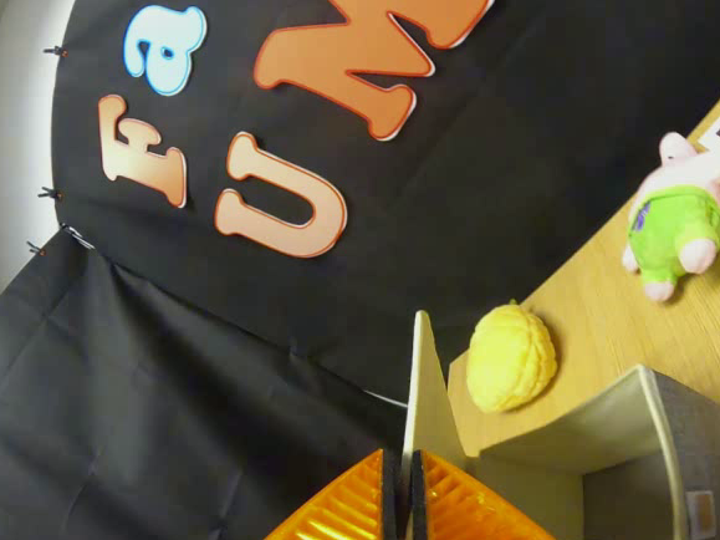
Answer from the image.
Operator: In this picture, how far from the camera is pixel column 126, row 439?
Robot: Approximately 80.9 centimeters.
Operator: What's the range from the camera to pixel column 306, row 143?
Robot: Roughly 72.8 centimeters.
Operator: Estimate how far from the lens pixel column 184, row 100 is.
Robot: Pixel column 184, row 100 sits about 72.5 centimeters away.
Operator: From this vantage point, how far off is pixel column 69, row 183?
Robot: Estimated at 98.8 centimeters.
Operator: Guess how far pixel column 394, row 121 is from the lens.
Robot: 65.6 centimeters from the camera.
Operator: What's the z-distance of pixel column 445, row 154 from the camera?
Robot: Roughly 67.3 centimeters from the viewpoint.
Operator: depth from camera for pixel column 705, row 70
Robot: Estimated at 40.2 centimeters.
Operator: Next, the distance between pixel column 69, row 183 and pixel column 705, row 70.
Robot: About 156.6 centimeters.
